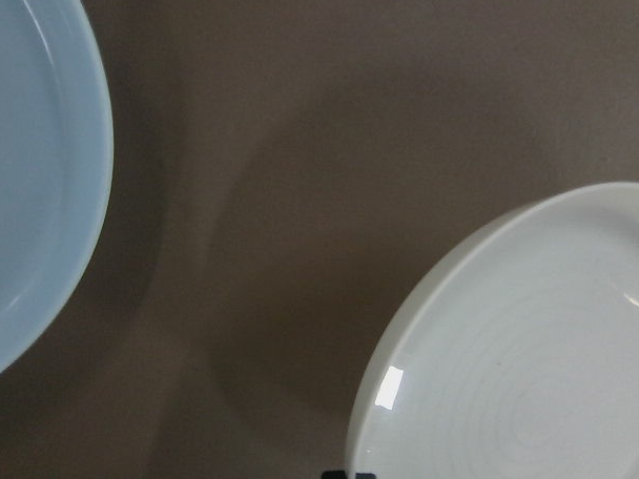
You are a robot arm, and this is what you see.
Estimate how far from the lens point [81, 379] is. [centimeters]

Roughly 18 centimeters.

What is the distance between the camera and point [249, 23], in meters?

It's 0.18 meters away.

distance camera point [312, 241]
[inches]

Maybe 8 inches.

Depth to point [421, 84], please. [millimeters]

208 millimeters or so.

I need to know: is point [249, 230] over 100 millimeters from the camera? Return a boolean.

true

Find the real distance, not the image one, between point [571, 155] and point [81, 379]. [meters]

Roughly 0.24 meters in a straight line.

